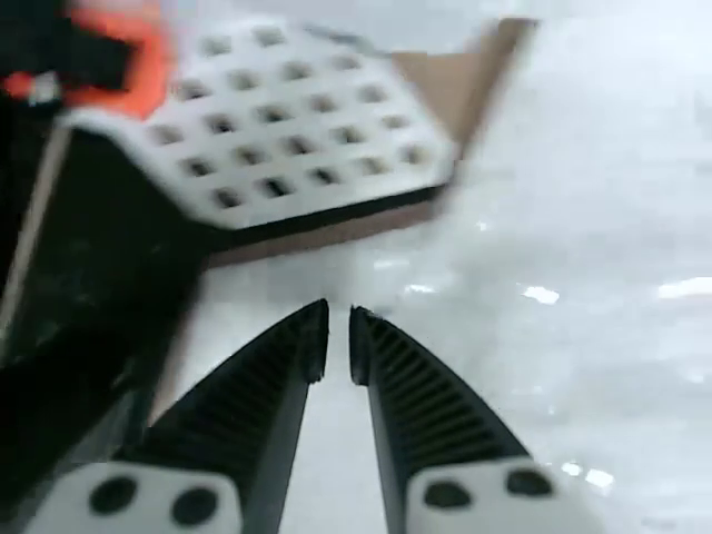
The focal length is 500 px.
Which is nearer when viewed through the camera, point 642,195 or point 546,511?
point 546,511

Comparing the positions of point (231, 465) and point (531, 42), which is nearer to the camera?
point (231, 465)

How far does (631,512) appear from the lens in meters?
0.161

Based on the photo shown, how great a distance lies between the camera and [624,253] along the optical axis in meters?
0.150

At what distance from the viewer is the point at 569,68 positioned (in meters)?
0.142

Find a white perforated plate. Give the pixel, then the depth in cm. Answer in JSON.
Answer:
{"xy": [290, 134], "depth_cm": 12.2}

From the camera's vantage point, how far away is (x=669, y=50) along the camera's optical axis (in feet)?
0.485

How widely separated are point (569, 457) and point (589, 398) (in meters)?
0.022

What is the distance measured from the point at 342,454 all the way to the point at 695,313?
0.120 m

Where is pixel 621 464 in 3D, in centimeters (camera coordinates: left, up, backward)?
(-8.1, -6.3, -16.1)

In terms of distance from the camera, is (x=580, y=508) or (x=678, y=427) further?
(x=678, y=427)

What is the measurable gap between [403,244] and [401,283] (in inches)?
0.48

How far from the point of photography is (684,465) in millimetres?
162

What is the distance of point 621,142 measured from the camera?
0.147 meters

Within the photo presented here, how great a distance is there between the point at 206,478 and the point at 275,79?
0.089 m

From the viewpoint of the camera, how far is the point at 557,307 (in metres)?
0.153

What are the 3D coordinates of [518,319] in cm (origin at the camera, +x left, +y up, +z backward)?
(-4.7, -1.6, -15.6)

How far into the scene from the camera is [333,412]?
0.527ft
